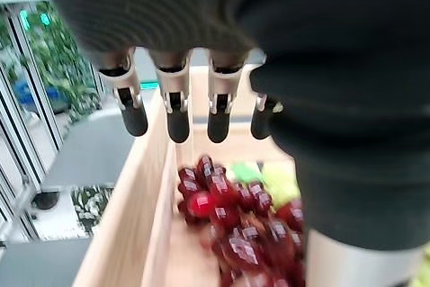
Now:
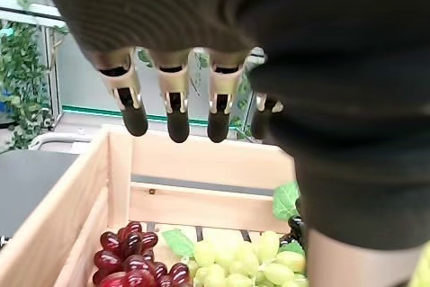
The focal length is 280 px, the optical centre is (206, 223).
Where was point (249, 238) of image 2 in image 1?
hidden
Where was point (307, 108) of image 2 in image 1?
on the gripper
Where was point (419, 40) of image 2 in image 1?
on the gripper
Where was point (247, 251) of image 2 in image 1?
hidden
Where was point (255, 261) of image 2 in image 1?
hidden
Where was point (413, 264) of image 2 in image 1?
on the gripper
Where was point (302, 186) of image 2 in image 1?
on the gripper
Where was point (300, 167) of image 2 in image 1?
on the gripper
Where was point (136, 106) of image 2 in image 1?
on the gripper
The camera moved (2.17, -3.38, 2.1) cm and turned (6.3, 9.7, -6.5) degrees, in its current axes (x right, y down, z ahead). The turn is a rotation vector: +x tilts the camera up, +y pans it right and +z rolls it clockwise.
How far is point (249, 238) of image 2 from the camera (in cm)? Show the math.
Same point in image 1: hidden, so can't triangulate
Depth ≈ 39.2 cm
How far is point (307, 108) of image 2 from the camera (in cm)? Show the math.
Same point in image 1: it moves with the camera, so can't triangulate
Depth ≈ 5.5 cm
